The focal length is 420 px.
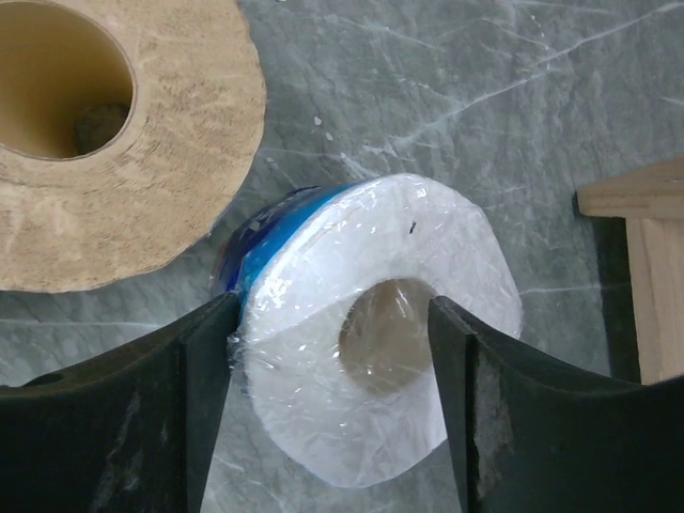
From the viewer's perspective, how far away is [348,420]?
0.14 m

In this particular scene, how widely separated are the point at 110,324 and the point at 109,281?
0.12m

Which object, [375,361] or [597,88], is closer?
[375,361]

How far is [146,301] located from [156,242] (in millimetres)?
115

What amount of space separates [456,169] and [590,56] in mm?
137

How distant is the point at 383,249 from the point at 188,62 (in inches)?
3.15

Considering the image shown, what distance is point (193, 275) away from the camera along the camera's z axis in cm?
22.6

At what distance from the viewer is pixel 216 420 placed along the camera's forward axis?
124mm

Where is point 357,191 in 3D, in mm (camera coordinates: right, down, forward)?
(2, -20, 134)

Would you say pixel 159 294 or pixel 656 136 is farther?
pixel 656 136

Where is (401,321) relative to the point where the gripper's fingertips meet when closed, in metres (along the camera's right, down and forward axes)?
(0.022, 0.008, 0.004)

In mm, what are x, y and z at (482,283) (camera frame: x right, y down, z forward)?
(50, 12, 160)

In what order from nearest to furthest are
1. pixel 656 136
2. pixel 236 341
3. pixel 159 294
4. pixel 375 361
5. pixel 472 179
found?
1. pixel 236 341
2. pixel 375 361
3. pixel 159 294
4. pixel 472 179
5. pixel 656 136

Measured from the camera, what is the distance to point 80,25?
0.11m

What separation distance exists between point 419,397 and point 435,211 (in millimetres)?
68

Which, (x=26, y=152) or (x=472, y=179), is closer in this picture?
(x=26, y=152)

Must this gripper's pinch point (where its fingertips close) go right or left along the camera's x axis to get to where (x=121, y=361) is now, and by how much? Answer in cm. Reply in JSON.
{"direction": "left", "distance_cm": 4.2}

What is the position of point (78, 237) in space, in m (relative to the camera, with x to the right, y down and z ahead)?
(-0.074, -0.004, 0.114)

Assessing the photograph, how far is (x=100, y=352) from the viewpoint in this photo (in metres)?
0.21

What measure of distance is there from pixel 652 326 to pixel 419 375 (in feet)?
0.65

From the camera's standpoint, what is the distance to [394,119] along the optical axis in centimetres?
25.4

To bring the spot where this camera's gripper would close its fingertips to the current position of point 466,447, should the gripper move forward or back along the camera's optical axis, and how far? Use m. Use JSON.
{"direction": "back", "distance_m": 0.041}

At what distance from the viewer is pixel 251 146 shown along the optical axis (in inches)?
4.95

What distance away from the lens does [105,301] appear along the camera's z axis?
21.3 cm

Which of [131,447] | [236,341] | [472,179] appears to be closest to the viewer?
[131,447]

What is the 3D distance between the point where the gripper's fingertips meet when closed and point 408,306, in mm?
25

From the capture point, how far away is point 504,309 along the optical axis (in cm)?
16.8
